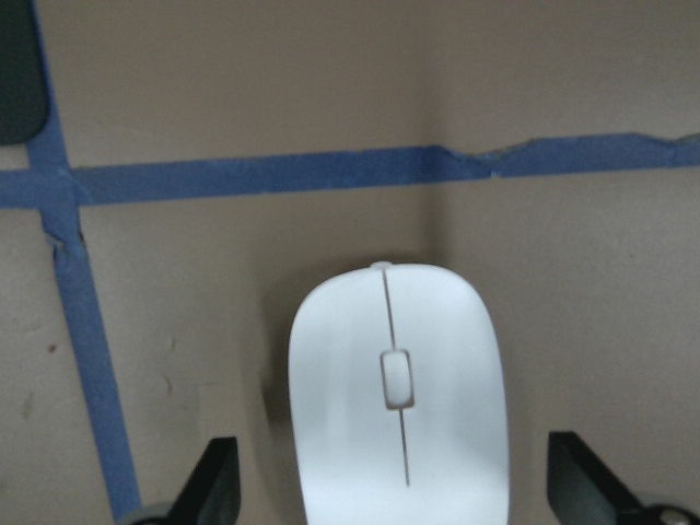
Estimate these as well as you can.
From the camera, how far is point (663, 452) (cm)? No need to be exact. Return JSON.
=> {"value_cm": 17}
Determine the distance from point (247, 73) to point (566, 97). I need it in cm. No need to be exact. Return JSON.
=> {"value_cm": 8}
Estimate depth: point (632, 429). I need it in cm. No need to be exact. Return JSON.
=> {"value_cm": 17}
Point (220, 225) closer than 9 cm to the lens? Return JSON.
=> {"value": false}
